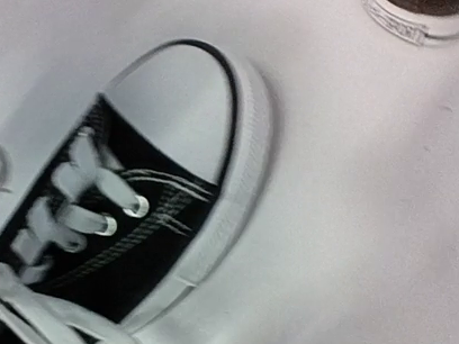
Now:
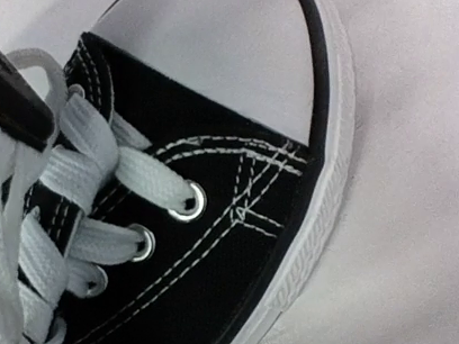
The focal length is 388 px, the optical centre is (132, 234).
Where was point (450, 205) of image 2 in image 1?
[270, 156]
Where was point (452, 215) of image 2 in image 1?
[273, 162]
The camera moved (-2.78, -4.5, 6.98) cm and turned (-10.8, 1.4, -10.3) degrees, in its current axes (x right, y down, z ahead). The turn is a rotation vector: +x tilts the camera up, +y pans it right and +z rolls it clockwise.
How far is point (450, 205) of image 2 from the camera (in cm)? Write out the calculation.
In image 1: (270, 156)
Lens distortion: too large to triangulate
Depth ≈ 8.7 cm
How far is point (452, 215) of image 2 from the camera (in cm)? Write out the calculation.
In image 1: (273, 162)
Lens distortion: too large to triangulate
Depth ≈ 8.7 cm
